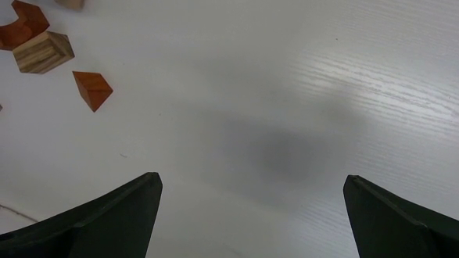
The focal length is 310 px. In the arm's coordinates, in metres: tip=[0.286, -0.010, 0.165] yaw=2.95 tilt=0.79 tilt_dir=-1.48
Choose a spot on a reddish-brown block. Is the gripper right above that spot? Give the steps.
Reddish-brown block: pixel (95, 89)
Spot straight below the gripper: (298, 140)
Error right in the image ~ -0.229 m
Error up in the image ~ 0.056 m
Image right, in the arm's axes = (cos(yaw), sin(yaw)) = (cos(2.95), sin(2.95)) = (-0.982, 0.190)
Image up, in the arm's axes = (-sin(yaw), cos(yaw)) = (-0.190, -0.982)
Move = error right * image right + error up * image up = -0.229 * (-0.982, 0.190) + 0.056 * (-0.190, -0.982) = (0.214, -0.099) m
Target = tip + move = (0.286, -0.010) + (0.214, -0.099) = (0.500, -0.109) m
Length of the move = sqrt(0.214**2 + (-0.099)**2) = 0.236 m
Lined up (within 0.02 m)? 0.236 >= 0.02, so no
